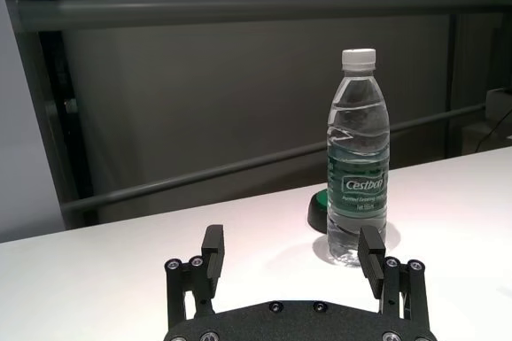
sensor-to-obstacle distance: 34.1cm
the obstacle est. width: 6.1cm
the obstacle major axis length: 22.7cm
